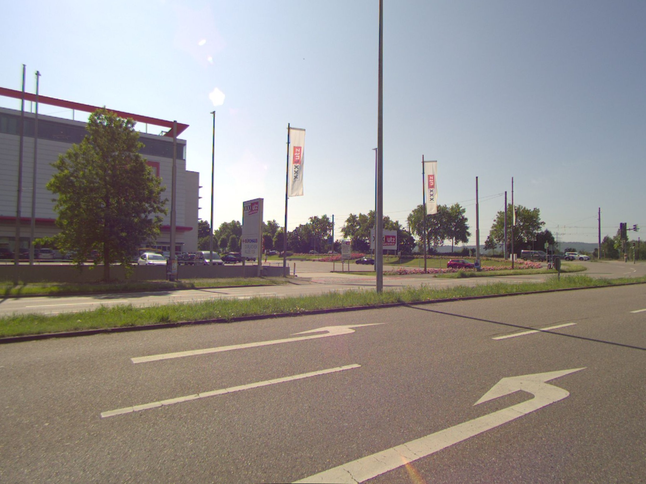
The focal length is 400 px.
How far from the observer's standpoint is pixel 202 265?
3291 centimetres

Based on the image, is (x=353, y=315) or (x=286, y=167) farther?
(x=286, y=167)

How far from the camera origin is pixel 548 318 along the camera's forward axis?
8.93 m

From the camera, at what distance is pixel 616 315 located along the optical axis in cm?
943

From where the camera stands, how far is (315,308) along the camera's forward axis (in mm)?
9040

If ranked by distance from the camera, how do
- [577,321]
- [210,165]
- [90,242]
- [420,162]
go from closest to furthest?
[577,321] → [90,242] → [210,165] → [420,162]

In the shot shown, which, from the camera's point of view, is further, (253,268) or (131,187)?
(253,268)

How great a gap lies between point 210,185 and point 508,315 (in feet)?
95.5

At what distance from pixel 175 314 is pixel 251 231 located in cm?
2236

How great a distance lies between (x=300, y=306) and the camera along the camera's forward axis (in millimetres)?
8943

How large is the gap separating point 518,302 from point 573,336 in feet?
13.9

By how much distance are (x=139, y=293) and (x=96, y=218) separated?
8.28 meters

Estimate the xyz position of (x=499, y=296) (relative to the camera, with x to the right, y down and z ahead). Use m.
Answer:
(5.41, 1.62, 12.51)

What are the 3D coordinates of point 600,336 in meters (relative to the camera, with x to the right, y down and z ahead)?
(4.76, 1.57, 7.05)

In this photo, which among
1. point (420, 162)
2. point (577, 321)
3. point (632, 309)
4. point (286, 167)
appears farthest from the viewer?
point (420, 162)

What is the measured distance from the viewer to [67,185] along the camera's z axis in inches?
829

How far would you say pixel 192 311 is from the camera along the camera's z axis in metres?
7.71

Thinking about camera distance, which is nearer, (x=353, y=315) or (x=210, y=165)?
(x=353, y=315)

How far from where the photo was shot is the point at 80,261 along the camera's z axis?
77.4ft

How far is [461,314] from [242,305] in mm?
4867

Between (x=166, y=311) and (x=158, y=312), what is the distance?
6.5 inches

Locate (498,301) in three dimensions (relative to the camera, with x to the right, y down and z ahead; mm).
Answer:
(4947, 1622, 11467)

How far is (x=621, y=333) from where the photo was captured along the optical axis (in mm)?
7424
